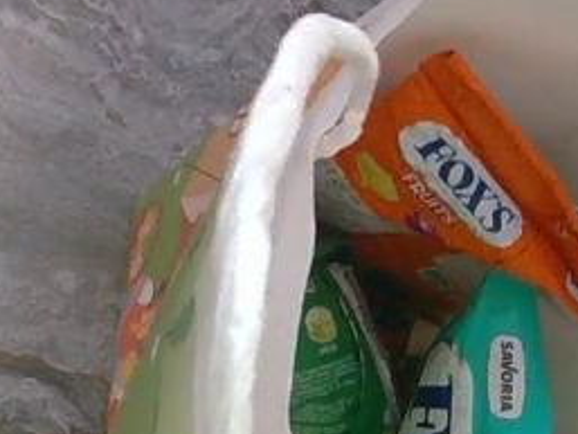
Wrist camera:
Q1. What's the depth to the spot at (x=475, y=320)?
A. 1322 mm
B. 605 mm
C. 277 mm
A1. C. 277 mm

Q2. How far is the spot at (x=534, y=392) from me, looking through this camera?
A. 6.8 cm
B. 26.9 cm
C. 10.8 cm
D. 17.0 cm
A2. B. 26.9 cm

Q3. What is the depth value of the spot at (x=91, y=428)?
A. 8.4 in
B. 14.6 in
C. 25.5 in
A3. B. 14.6 in

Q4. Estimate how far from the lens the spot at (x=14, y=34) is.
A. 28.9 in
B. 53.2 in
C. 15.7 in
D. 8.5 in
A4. C. 15.7 in

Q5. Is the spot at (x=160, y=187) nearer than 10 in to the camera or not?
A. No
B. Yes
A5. A. No

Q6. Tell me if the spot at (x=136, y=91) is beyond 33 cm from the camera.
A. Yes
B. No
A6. A. Yes

